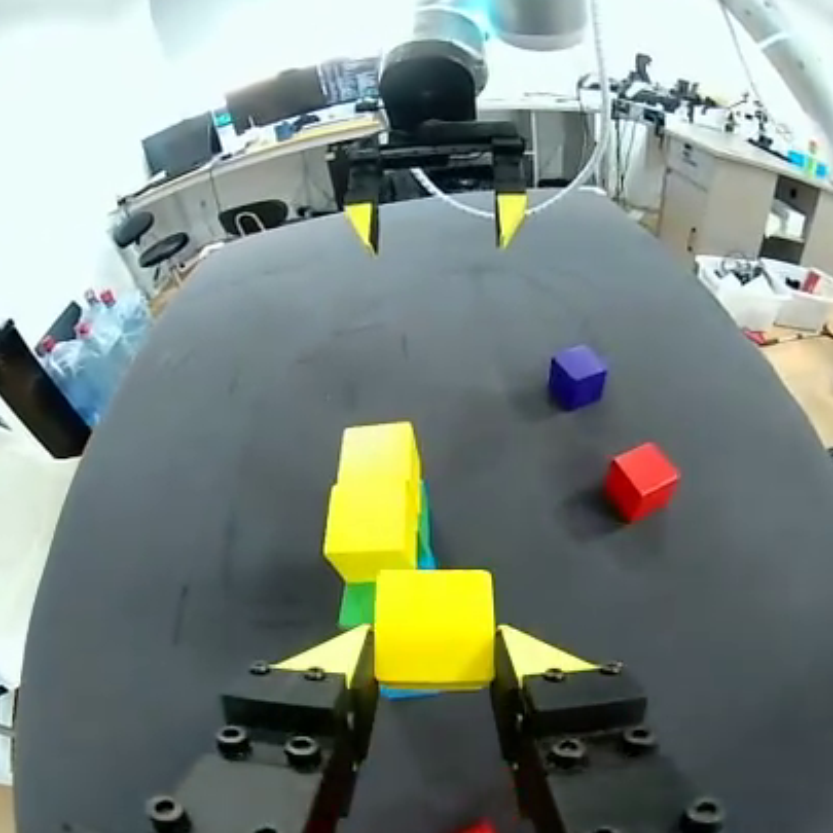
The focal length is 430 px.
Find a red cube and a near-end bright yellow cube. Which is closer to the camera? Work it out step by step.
Red cube: pixel (640, 480), depth ≈ 22.3 cm
Near-end bright yellow cube: pixel (375, 449), depth ≈ 17.9 cm
Comparison: 17.9 < 22.3
Answer: near-end bright yellow cube
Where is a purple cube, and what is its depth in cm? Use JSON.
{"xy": [574, 367], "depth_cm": 28.3}
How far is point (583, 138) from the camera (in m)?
1.94
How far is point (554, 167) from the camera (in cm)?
228.4
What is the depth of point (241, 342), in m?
0.41
